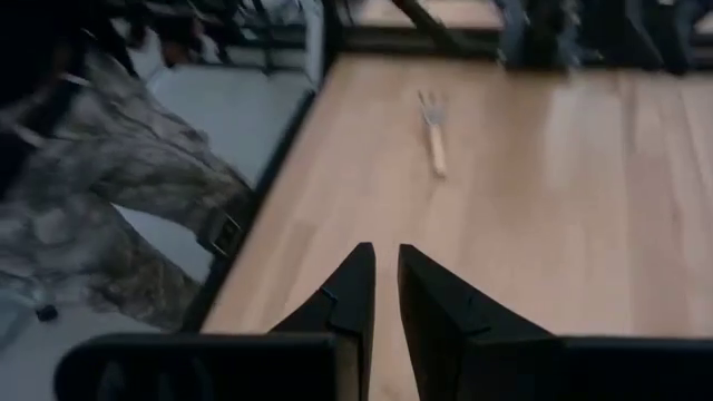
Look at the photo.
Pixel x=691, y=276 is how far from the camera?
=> About 39.1 cm.
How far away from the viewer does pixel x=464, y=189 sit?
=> About 49.6 cm.
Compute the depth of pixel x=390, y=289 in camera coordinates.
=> About 44.0 cm.
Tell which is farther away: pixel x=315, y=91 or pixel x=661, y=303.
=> Pixel x=315, y=91.
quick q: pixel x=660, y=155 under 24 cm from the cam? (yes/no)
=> No.
